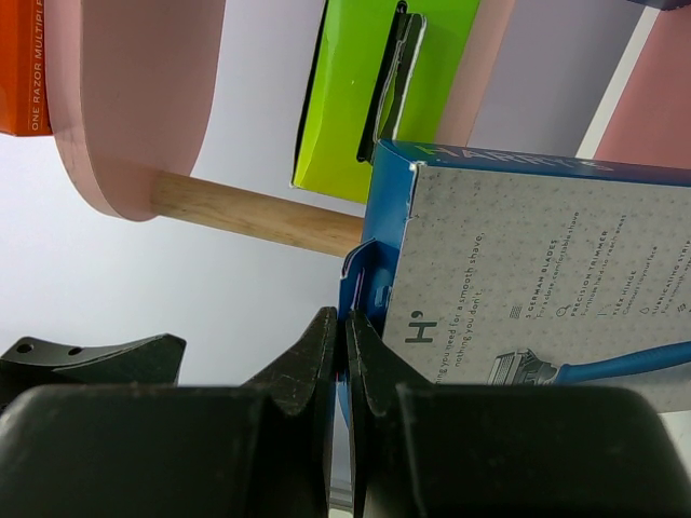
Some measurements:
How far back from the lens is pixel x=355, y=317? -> roughly 5.1 inches
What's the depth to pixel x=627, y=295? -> roughly 6.2 inches
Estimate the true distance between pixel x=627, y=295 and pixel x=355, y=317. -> roughly 4.2 inches
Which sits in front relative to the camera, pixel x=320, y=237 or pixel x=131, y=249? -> pixel x=320, y=237
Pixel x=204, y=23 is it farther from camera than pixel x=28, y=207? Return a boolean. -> false
